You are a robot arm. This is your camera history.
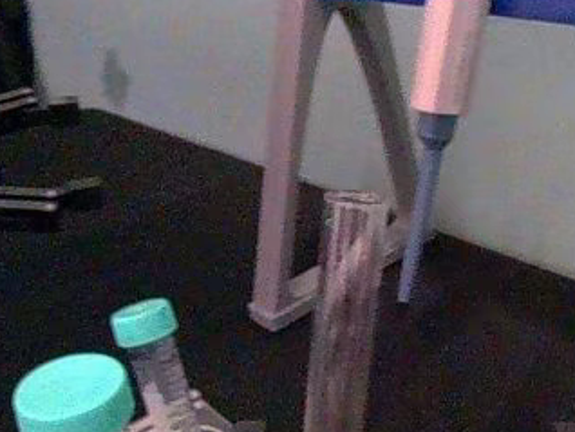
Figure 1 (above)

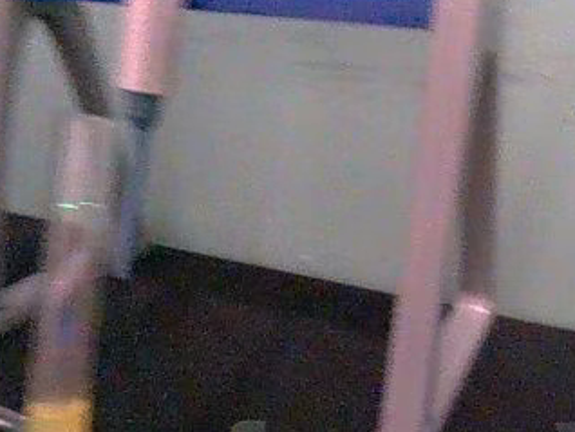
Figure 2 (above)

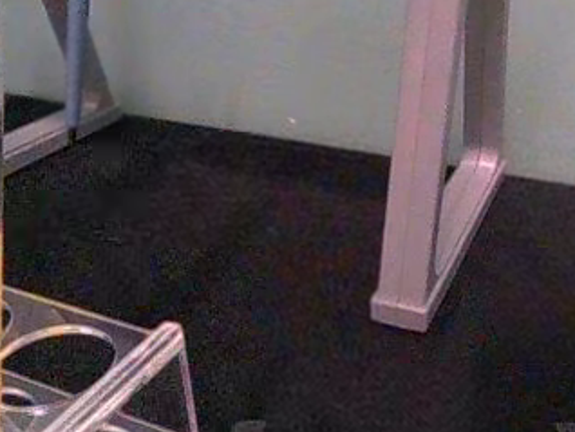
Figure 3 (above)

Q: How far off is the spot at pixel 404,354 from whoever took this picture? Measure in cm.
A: I'd estimate 28.5 cm.
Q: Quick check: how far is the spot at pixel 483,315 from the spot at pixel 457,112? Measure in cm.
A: About 14.7 cm, straight-line.
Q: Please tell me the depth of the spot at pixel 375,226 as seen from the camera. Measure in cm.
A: Around 37.8 cm.
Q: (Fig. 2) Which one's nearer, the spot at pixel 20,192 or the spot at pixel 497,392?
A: The spot at pixel 497,392 is nearer the lens.
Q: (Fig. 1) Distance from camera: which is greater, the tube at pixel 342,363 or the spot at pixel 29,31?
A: The spot at pixel 29,31 is further away.
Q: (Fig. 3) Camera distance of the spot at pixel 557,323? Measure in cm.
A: Depth: 29.8 cm.
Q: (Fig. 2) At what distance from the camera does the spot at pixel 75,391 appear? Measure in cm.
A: The spot at pixel 75,391 sits about 24.4 cm away.
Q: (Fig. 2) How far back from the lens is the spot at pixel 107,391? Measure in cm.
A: The depth is 40.7 cm.
